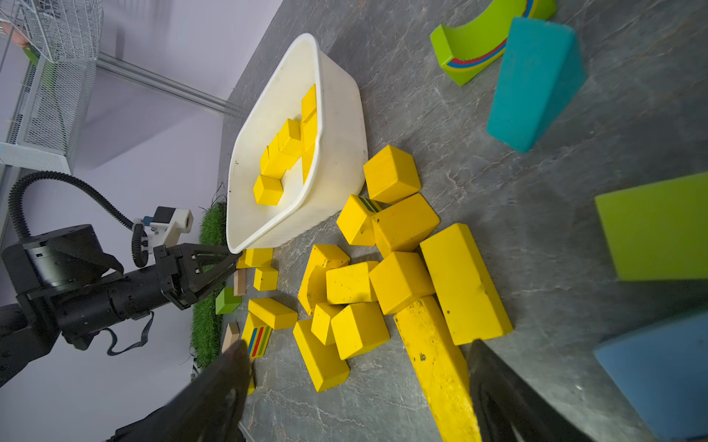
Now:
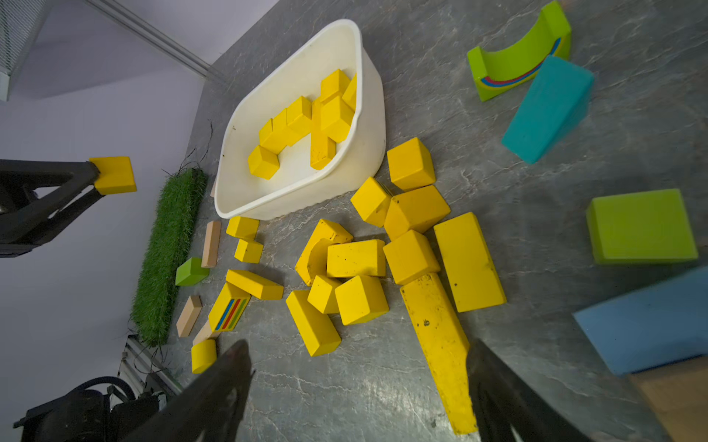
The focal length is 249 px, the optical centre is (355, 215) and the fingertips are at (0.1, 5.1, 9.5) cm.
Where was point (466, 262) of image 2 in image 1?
[456, 285]
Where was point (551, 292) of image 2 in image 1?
[566, 316]
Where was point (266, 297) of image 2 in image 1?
[279, 326]
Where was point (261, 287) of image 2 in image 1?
[273, 317]
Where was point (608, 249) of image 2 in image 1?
[622, 264]
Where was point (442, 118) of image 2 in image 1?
[421, 114]
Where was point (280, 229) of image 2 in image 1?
[289, 254]
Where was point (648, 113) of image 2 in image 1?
[675, 58]
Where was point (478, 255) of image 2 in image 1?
[469, 275]
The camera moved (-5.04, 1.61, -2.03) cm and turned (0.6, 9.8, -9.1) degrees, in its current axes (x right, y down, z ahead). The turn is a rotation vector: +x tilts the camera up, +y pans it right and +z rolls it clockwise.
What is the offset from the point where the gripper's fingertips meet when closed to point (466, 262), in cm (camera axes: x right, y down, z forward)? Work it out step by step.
Match in image 1: (456, 285)
Lens distortion: small
With the camera's turn undone = (456, 285) rotated by (-0.6, -9.8, 9.1) degrees = (398, 296)
Disparity in x = 398 - 466 = -68 px
Pixels from centre = 398 - 355 = 43 px
Depth = (focal length * move right - pixels from centre * move ahead) / disparity = (249 * (-5.04) - 43 * (-2.03)) / (-68) = (-1254.96 - (-87.29)) / (-68) = -1167.67 / (-68) = 17.2 cm
Right of the camera = (x - centre x) * depth / focal length = (466 - 355) * 17.2 / 249 = 7.7 cm
Down from the camera = (y - centre y) * depth / focal length = (262 - 215) * 17.2 / 249 = 3.2 cm
From the fingertips = (right, down, depth) - fingertips = (7.7, 3.2, 17.2) - (0.1, 5.1, 9.5) = (7.6, -1.9, 7.7) cm
Is that point where the fingertips would close? no
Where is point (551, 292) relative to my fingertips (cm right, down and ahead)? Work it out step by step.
Match in image 1: (566, 316)
Lens distortion: small
With the camera's turn undone = (566, 316) rotated by (-0.6, -9.8, 9.1) degrees = (486, 333)
Disparity in x = 486 - 551 = -65 px
Pixels from centre = 486 - 355 = 131 px
Depth = (focal length * move right - pixels from centre * move ahead) / disparity = (249 * (-5.04) - 131 * (-2.03)) / (-65) = (-1254.96 - (-265.93)) / (-65) = -989.03 / (-65) = 15.2 cm
Right of the camera: about 12.0 cm
Down from the camera: about 4.4 cm
From the fingertips = (right, down, depth) - fingertips = (12.0, 4.4, 15.2) - (0.1, 5.1, 9.5) = (11.9, -0.7, 5.7) cm
Is that point where the fingertips would close? no
